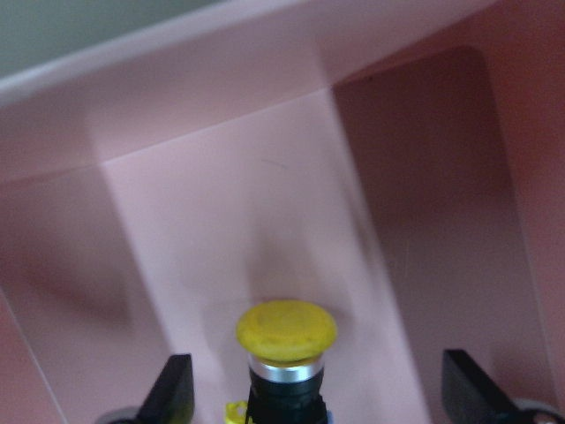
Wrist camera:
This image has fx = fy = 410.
What is the two-direction offset between the gripper axis and the button at column 284, row 340? Reply in plain English.
=> Aiming the tool tip at the button at column 284, row 340 without moving forward requires 12 millimetres to the left and 15 millimetres up.
